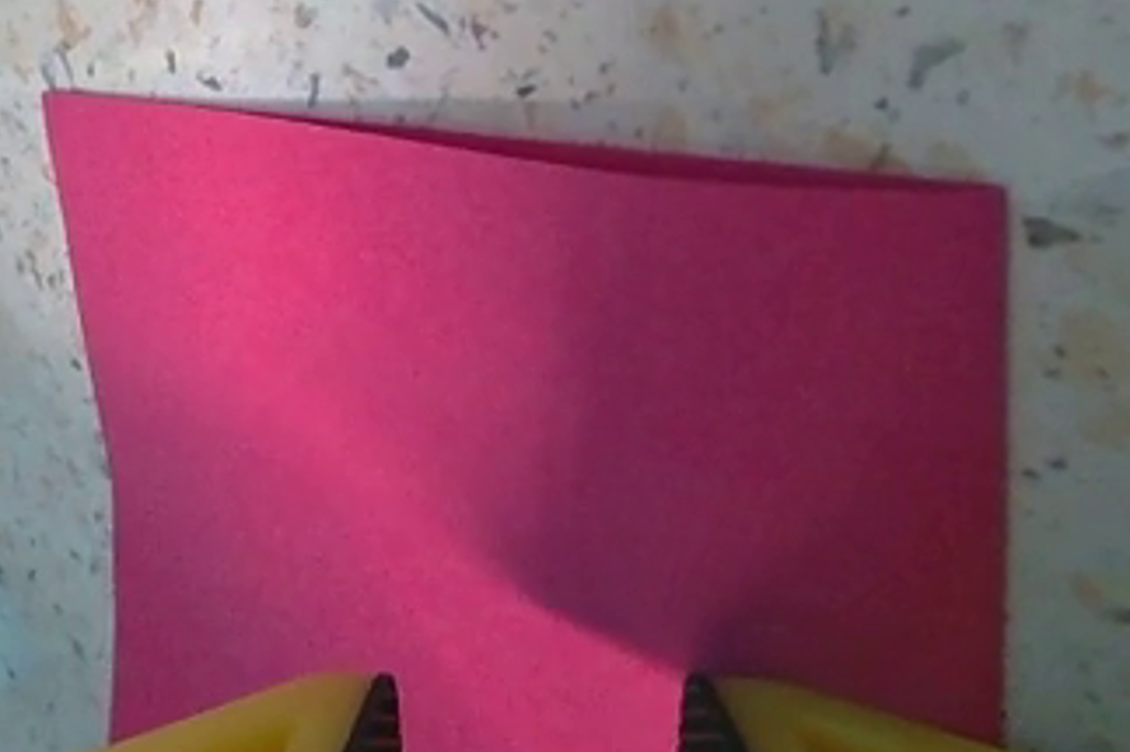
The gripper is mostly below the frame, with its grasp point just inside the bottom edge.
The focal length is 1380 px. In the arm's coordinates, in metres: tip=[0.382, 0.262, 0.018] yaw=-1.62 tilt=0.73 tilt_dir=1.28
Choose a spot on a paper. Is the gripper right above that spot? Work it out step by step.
Paper: pixel (530, 428)
Spot straight below the gripper: (610, 688)
Gap right in the picture ≈ -0.007 m
Gap up in the picture ≈ 0.019 m
Picture right, in the arm's axes = (cos(yaw), sin(yaw)) = (cos(-1.62), sin(-1.62)) = (-0.049, -0.999)
Picture up, in the arm's axes = (-sin(yaw), cos(yaw)) = (0.999, -0.049)
Move = gap right * picture right + gap up * picture up = -0.007 * (-0.049, -0.999) + 0.019 * (0.999, -0.049) = (0.019, 0.006) m
New position = tip + move = (0.382, 0.262) + (0.019, 0.006) = (0.401, 0.268) m
Distance to move = sqrt(0.019^2 + 0.006^2) = 0.01992 m
Lined up (within 0.02 m)? 0.01992 < 0.02, so yes
